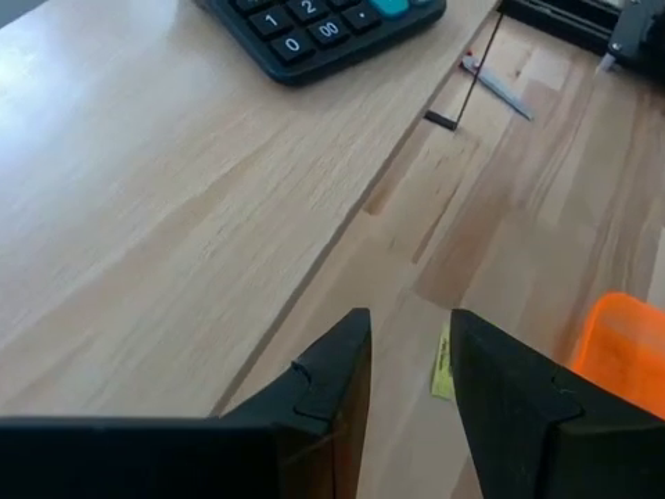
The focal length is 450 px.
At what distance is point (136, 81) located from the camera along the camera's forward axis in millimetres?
228

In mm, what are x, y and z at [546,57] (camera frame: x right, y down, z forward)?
(241, -216, 482)

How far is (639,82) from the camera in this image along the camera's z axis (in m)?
0.468

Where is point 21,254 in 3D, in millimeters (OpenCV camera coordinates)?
(-114, 2, 177)

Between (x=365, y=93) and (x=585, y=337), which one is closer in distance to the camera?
(x=365, y=93)

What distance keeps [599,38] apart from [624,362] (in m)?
0.380

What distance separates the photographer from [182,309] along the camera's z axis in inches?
6.75

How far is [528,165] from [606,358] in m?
0.184

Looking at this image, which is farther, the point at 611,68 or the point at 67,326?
the point at 611,68

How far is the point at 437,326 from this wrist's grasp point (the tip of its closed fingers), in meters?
0.223

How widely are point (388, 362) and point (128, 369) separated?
186 mm

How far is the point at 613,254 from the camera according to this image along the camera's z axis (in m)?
0.354

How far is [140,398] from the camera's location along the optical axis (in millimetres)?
155

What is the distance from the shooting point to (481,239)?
359 millimetres

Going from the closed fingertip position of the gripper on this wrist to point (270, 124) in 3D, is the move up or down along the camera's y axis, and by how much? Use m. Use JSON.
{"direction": "up", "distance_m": 0.080}

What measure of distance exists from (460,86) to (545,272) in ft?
0.711

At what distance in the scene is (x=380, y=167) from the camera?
207 mm

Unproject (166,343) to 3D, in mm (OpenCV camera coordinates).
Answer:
(-58, 33, 165)

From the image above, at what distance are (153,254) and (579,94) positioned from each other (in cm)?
46.1

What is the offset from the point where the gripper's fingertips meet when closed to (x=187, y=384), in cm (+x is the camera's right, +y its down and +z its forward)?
(-7.0, 2.6, 5.0)

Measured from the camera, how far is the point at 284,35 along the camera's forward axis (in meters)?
0.224

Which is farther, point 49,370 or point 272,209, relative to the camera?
point 272,209

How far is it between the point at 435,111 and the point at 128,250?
1.101ft

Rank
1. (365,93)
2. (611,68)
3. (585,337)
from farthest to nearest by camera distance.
(611,68)
(585,337)
(365,93)

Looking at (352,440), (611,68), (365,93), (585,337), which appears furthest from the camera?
(611,68)

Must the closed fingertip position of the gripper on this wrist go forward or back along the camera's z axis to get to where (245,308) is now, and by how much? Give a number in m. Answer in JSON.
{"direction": "forward", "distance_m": 0.065}

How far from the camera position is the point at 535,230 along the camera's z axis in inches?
14.36
